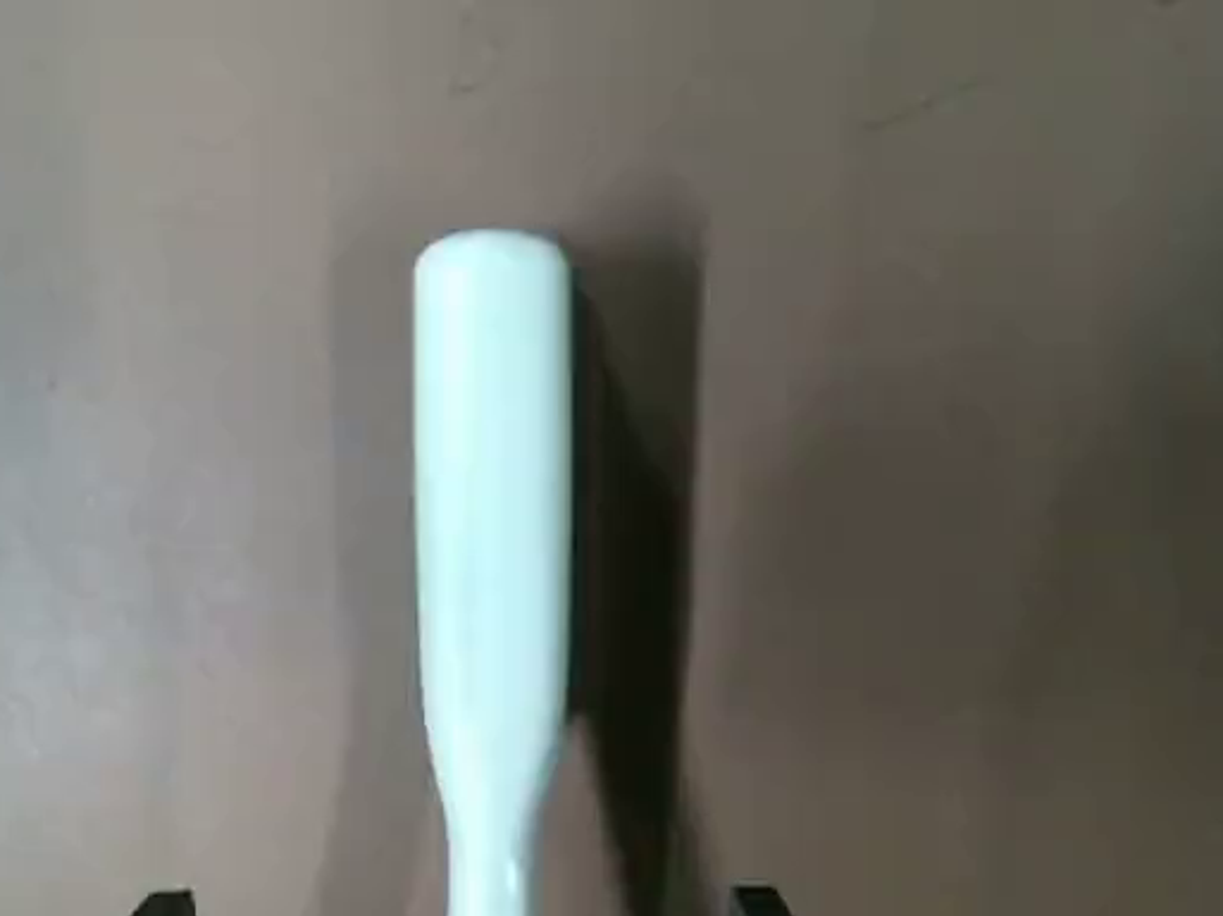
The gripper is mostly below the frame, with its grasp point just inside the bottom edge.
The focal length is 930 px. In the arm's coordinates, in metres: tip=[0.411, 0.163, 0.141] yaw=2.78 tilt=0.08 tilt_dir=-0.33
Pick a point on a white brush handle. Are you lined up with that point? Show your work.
White brush handle: at (489, 287)
Where the gripper would land: (512, 762)
Offset right in the picture ≈ -0.004 m
Offset up in the picture ≈ 0.114 m
Picture right, in the arm's axes = (cos(yaw), sin(yaw)) = (cos(2.78), sin(2.78)) = (-0.935, 0.354)
Picture up, in the arm's axes = (-sin(yaw), cos(yaw)) = (-0.354, -0.935)
Move = offset right · picture right + offset up · picture up = -0.004 · (-0.935, 0.354) + 0.114 · (-0.354, -0.935) = (-0.037, -0.108) m
Target = tip + move = (0.411, 0.163) + (-0.037, -0.108) = (0.374, 0.055) m
Distance to move = √((-0.037)² + (-0.108)²) = 0.114 m
Lined up (within 0.02 m)? 0.114 ≥ 0.02, so no
